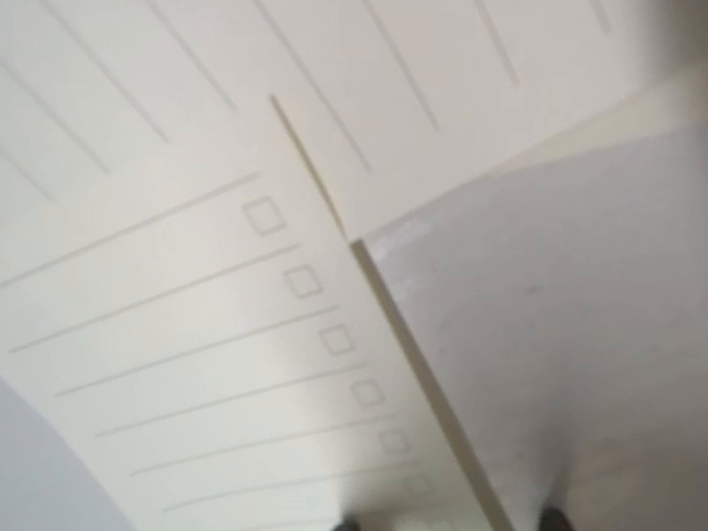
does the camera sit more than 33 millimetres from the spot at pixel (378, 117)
yes

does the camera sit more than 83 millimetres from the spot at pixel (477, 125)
no

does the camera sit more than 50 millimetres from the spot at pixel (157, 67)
yes

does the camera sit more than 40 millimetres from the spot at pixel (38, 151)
yes

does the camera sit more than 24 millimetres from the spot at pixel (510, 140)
yes

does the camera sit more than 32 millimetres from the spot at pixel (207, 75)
yes

